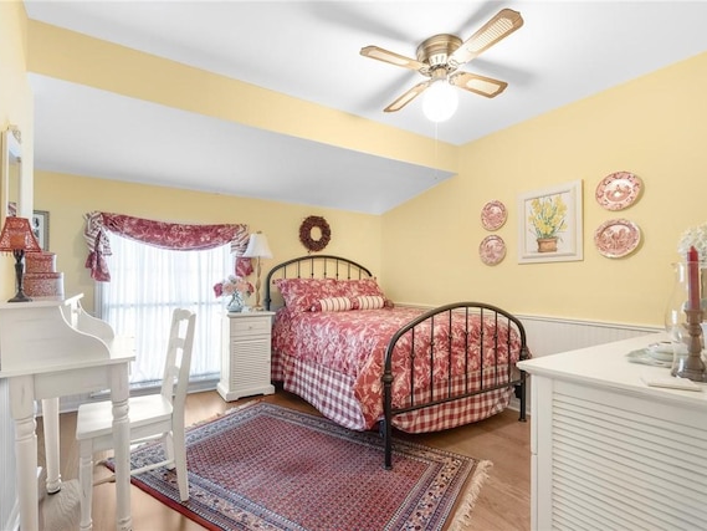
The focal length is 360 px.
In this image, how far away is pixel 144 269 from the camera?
327cm

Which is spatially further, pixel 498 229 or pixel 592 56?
pixel 498 229

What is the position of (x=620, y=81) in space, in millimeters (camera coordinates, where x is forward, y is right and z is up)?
(2654, 1920, 1325)

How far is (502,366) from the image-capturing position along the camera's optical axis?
287 centimetres

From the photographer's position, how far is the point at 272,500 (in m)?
1.80

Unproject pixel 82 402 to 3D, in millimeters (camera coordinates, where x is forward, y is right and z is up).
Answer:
(2940, -2312, -1166)

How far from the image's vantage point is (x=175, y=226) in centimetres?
332

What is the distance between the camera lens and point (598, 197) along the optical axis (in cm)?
278

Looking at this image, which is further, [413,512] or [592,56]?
[592,56]

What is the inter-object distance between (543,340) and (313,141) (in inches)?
98.8

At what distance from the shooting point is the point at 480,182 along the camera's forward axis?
3.60 metres

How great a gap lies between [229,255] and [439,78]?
2.62 meters

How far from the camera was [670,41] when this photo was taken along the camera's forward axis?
2254 millimetres

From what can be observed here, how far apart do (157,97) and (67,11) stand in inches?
21.4

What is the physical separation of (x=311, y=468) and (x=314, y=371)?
914mm

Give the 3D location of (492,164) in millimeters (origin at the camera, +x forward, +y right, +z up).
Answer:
(3485, 1330, 966)

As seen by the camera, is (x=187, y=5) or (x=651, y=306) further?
(x=651, y=306)

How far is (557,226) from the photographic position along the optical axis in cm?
300

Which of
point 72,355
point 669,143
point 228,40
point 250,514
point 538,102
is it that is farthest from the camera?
point 538,102

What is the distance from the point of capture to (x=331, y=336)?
283cm

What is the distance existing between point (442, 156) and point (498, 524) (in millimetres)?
3053

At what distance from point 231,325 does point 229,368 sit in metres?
0.40

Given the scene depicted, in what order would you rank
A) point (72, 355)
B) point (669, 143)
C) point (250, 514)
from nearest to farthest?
point (72, 355)
point (250, 514)
point (669, 143)
